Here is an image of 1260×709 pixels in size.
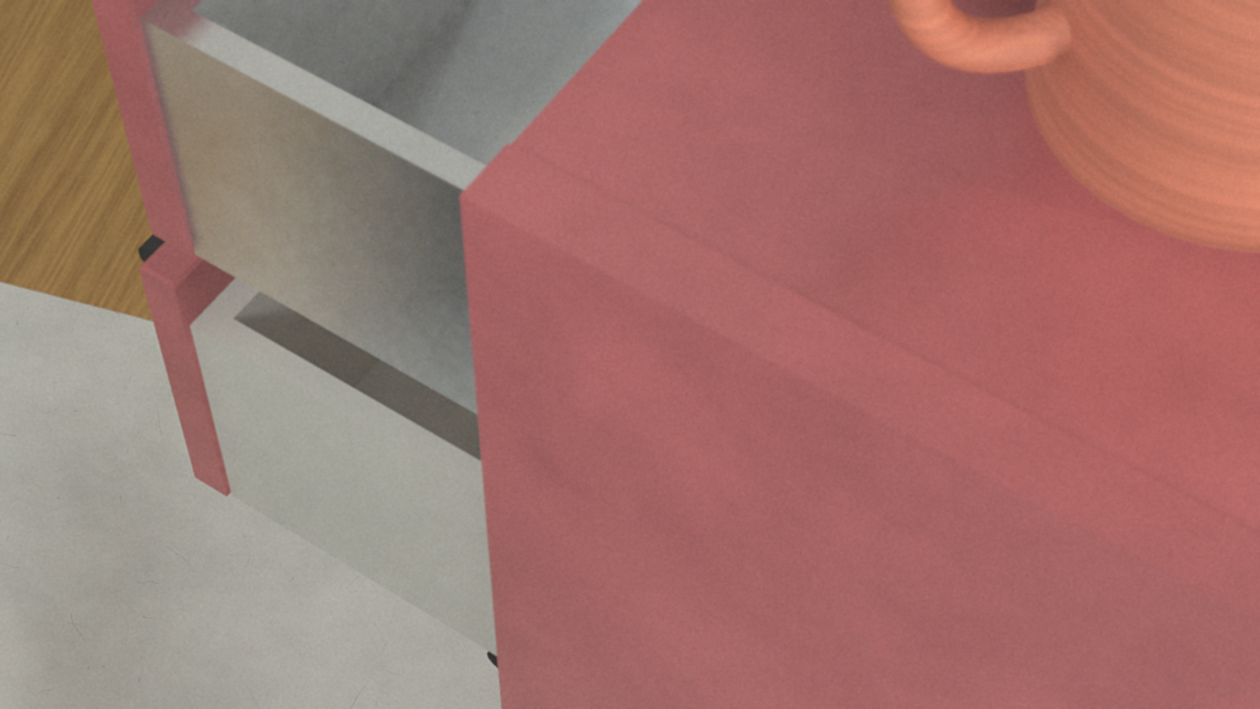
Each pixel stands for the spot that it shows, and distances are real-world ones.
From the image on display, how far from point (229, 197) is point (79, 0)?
1801 millimetres

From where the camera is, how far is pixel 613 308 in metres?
0.430

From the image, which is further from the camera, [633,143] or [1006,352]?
[633,143]

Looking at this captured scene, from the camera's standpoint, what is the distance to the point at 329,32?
0.567 m

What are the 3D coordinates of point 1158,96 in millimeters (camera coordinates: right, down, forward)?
(92, -45, 406)

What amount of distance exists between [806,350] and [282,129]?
151mm

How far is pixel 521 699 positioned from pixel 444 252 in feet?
0.462

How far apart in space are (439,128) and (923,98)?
18.4 cm

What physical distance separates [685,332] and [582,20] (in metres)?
0.218

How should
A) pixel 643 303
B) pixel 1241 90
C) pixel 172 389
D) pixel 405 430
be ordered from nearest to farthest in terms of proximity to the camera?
1. pixel 1241 90
2. pixel 643 303
3. pixel 405 430
4. pixel 172 389

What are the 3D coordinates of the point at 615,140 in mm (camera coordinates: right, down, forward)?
(-3, -41, 442)

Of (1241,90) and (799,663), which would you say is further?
(799,663)

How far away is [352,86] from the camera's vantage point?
590 millimetres

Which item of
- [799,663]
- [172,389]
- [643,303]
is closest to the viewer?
[643,303]

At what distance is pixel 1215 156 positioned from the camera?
0.410m

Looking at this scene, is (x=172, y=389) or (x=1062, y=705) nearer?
(x=1062, y=705)

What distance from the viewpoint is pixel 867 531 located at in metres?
0.434

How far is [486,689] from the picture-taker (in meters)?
1.063

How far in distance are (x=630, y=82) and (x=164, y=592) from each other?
0.696 meters

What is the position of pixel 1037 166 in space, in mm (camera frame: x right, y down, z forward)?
(77, -35, 439)

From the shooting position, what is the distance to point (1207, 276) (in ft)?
1.392

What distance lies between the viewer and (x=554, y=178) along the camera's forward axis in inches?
17.16

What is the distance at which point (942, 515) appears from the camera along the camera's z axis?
0.415 m
